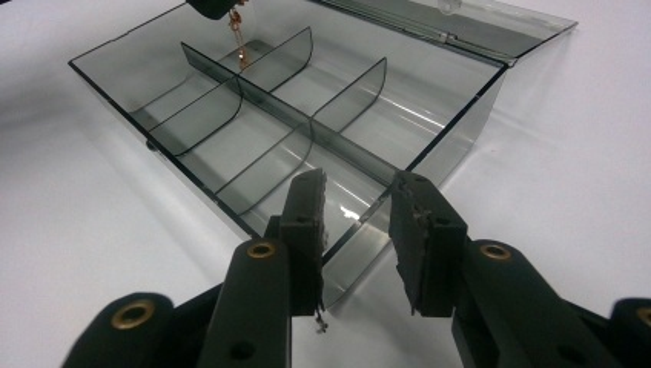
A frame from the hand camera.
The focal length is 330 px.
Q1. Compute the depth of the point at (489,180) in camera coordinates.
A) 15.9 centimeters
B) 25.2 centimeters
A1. A

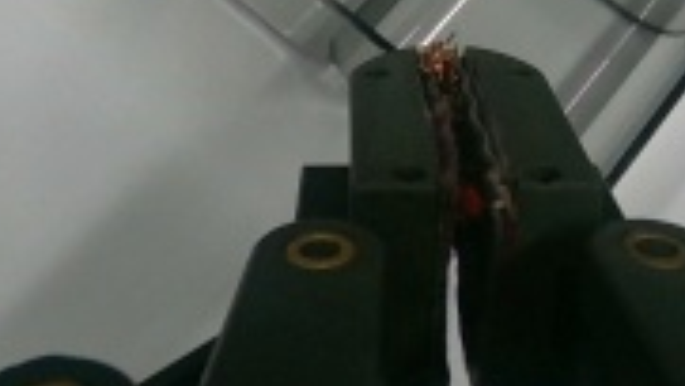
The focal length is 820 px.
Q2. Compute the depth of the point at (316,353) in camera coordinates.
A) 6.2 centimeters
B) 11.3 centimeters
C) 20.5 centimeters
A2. A

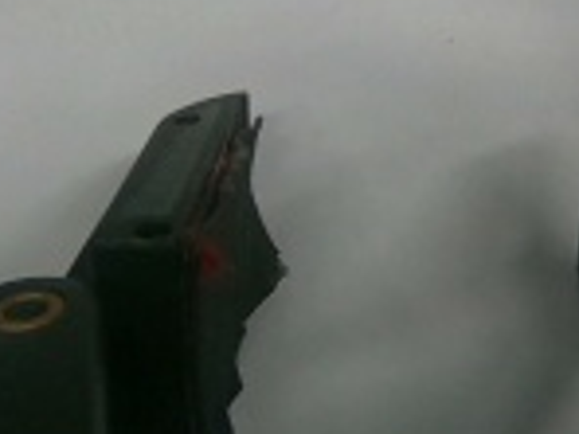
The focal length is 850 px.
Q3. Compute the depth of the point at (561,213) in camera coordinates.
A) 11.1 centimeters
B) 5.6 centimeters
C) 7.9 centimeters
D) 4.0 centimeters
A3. A

